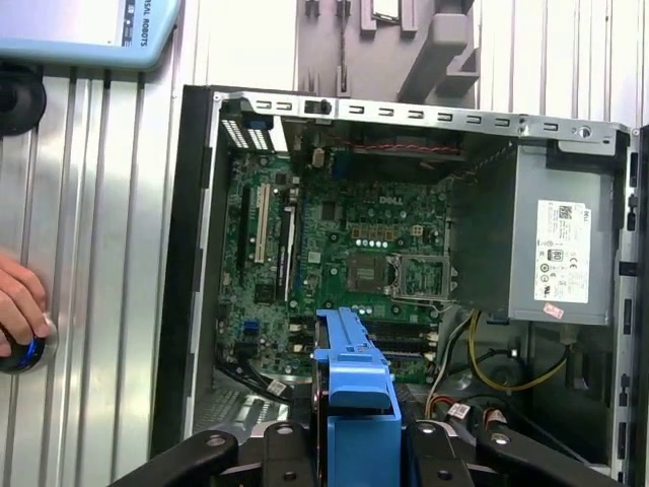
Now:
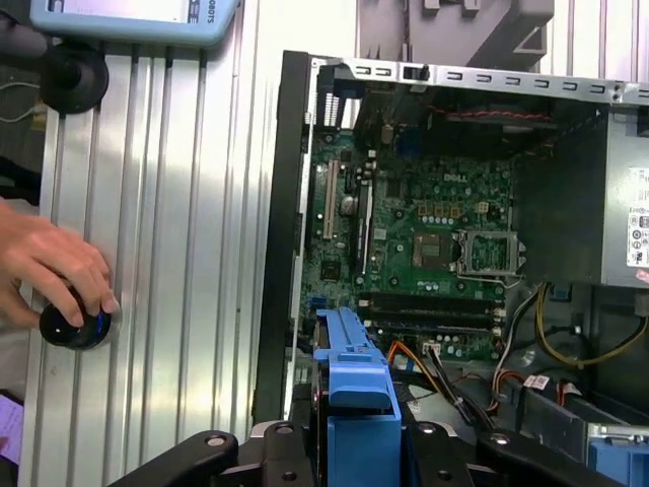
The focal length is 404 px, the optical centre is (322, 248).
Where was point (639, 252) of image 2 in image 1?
[547, 285]
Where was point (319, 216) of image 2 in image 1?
[252, 240]
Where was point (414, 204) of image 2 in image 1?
[349, 227]
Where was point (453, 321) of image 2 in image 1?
[387, 345]
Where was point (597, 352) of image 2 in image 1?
[532, 376]
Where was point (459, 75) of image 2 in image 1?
[361, 109]
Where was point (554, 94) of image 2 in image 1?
[458, 128]
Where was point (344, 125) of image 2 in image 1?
[278, 148]
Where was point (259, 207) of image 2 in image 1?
hidden
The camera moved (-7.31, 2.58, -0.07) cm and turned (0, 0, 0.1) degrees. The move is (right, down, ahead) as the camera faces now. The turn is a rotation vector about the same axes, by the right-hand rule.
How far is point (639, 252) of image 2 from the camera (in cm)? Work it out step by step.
In image 1: (547, 285)
Lens distortion: small
With the camera's turn undone = (547, 285) rotated by (0, 0, -0.1) degrees = (547, 285)
Shift in x = 547 - 639 = -92 px
Pixels from centre = 547 - 322 = 225 px
Depth = (focal length × move right - pixels from centre × move ahead) / shift = (404 × (-7.31) - 225 × (-0.07)) / (-92) = (-2953.24 - (-15.75)) / (-92) = -2937.49 / (-92) = 31.9 cm
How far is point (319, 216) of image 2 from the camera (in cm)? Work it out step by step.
In image 1: (252, 240)
Lens distortion: small
With the camera's turn undone = (252, 240) rotated by (0, 0, -0.1) degrees = (252, 240)
Shift in x = 252 - 319 = -67 px
Pixels from centre = 252 - 322 = -70 px
Depth = (focal length × move right - pixels from centre × move ahead) / shift = (404 × (-7.31) - (-70) × (-0.07)) / (-67) = (-2953.24 - 4.9) / (-67) = -2958.14 / (-67) = 44.2 cm
